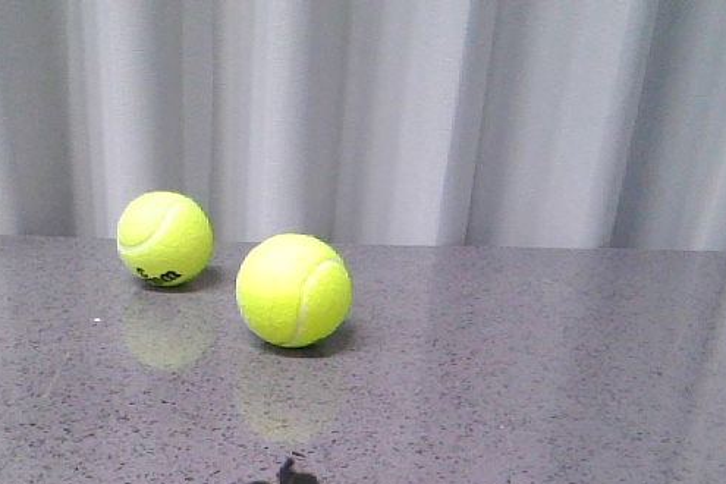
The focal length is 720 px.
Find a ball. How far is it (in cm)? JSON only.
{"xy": [294, 282], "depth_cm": 39.5}
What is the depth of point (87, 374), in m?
0.38
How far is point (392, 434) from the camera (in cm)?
33.8
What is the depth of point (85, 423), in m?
0.34
